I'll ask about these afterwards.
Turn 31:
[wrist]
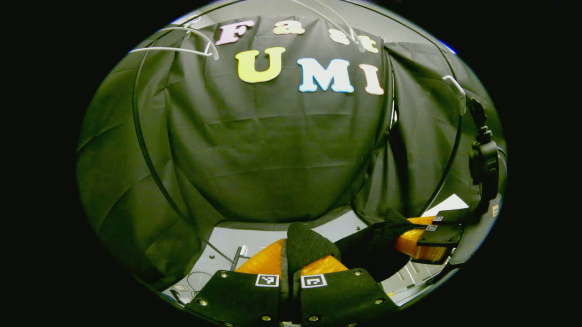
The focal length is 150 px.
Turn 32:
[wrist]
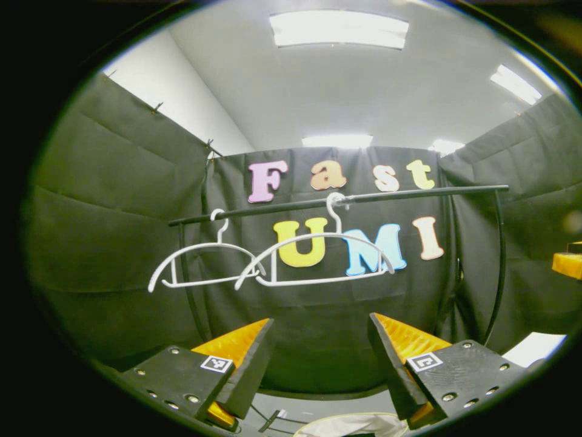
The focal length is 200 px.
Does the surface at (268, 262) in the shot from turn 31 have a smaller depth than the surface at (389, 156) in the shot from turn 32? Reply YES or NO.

YES

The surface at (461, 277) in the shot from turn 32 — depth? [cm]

77.2 centimetres

